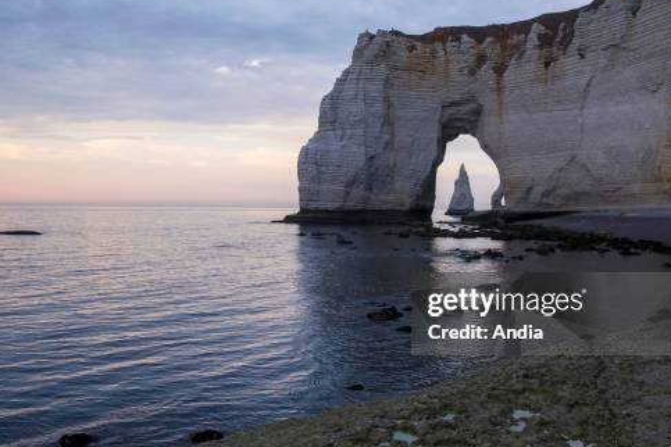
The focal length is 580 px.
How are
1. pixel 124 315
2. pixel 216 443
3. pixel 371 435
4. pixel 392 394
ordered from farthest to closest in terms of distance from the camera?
pixel 124 315
pixel 392 394
pixel 216 443
pixel 371 435

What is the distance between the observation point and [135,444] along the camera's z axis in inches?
264

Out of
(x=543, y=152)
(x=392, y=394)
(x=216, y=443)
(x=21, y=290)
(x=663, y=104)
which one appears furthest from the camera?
(x=543, y=152)

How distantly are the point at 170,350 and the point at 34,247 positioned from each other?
2975 cm

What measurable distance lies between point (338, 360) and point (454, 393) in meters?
4.23

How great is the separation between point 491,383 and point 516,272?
15254 mm

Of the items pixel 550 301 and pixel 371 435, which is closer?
pixel 371 435

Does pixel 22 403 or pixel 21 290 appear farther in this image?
pixel 21 290

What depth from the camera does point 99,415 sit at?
25.0 ft

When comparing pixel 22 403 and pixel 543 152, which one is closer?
pixel 22 403

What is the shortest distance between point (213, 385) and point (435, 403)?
4202 mm

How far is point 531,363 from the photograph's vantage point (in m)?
7.21

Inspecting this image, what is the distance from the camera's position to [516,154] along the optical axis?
4791 cm

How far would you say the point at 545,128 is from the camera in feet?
149

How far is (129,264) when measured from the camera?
2713cm

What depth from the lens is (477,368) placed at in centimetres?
906

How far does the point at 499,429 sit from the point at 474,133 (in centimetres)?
5181

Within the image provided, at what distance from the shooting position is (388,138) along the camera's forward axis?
5342 centimetres

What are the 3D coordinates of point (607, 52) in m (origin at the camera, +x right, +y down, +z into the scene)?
(18.89, -11.90, 40.50)

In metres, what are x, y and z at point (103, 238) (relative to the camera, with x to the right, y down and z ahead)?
(-19.24, 1.20, 48.52)

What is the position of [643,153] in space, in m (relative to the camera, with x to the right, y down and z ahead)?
(19.74, -4.49, 37.43)

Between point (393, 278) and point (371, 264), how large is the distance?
419 cm

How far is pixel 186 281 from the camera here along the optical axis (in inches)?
836
